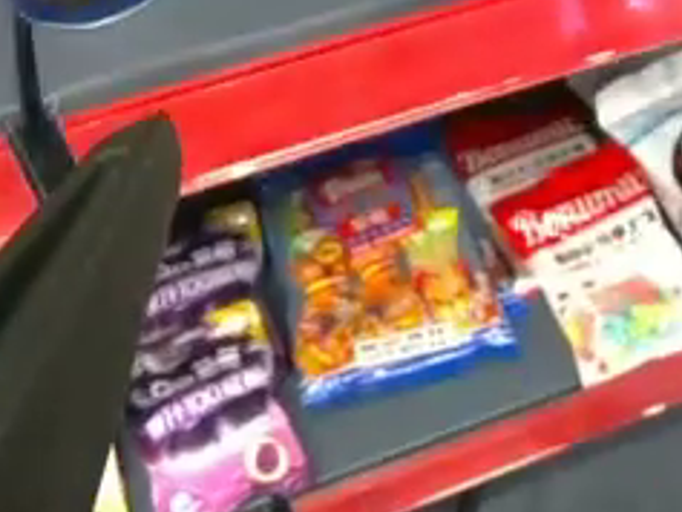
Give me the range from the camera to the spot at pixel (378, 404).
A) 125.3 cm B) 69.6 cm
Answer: B
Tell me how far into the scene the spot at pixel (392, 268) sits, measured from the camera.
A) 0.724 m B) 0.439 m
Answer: A
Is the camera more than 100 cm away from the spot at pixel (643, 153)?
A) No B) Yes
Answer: A
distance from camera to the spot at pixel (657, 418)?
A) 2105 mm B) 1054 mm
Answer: B
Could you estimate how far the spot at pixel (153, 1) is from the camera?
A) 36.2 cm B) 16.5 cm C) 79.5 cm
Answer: A
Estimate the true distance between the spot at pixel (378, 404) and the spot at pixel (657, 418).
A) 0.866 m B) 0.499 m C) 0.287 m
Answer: B
